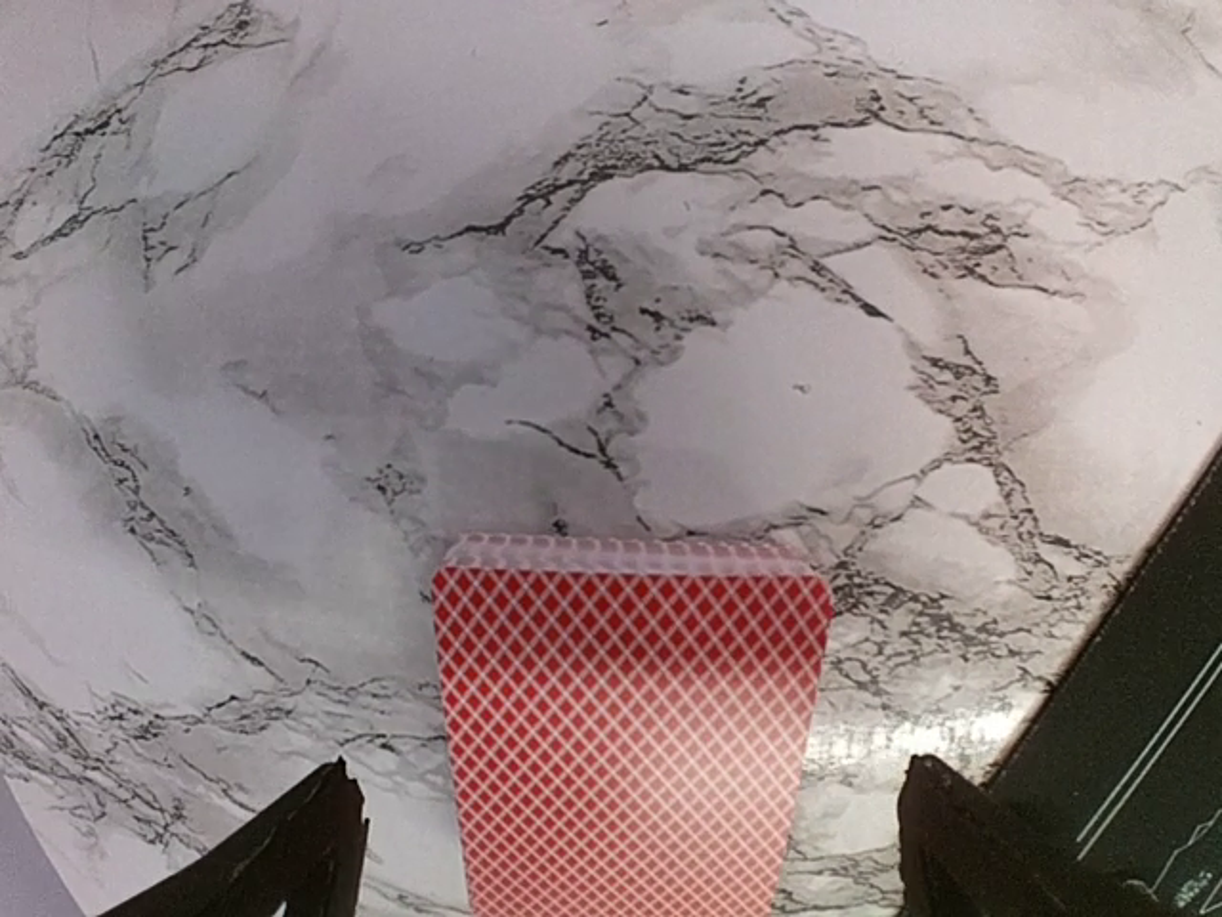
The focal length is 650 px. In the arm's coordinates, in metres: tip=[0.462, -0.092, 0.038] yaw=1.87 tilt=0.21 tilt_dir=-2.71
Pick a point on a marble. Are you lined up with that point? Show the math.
Marble: pixel (375, 277)
Going straight down, the gripper lands at: (631, 763)
Offset right in the image ≈ -0.044 m
Offset up in the image ≈ 0.084 m
Image right, in the arm's axes = (cos(yaw), sin(yaw)) = (cos(1.87), sin(1.87)) = (-0.295, 0.956)
Image up, in the arm's axes = (-sin(yaw), cos(yaw)) = (-0.956, -0.295)
Move = offset right × image right + offset up × image up = -0.044 × (-0.295, 0.956) + 0.084 × (-0.956, -0.295) = (-0.067, -0.067) m
Goal = tip + move = (0.462, -0.092) + (-0.067, -0.067) = (0.395, -0.159) m
Length of the move = √((-0.067)² + (-0.067)²) = 0.095 m
Lined up (within 0.02 m)? 0.095 ≥ 0.02, so no
